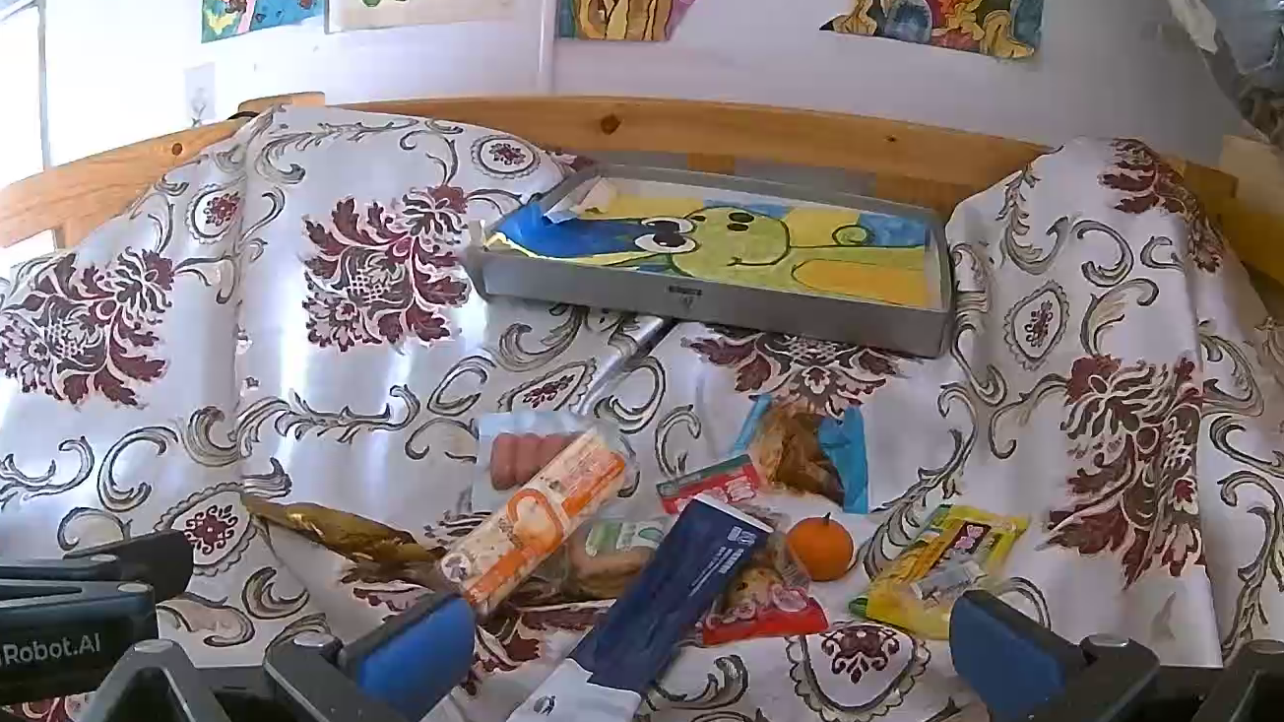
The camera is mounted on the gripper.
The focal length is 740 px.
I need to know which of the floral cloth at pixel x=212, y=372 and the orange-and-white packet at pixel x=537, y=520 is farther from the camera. The floral cloth, by depth.
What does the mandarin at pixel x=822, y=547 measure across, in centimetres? 4 centimetres wide.
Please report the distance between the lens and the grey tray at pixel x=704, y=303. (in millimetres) About 521 millimetres from the camera.
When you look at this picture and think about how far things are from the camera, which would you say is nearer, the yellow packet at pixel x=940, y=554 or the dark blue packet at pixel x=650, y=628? It's the dark blue packet.
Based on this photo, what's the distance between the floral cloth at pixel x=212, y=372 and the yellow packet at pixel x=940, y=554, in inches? ~20 inches
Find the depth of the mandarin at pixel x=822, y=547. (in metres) Roughly 0.38 metres.
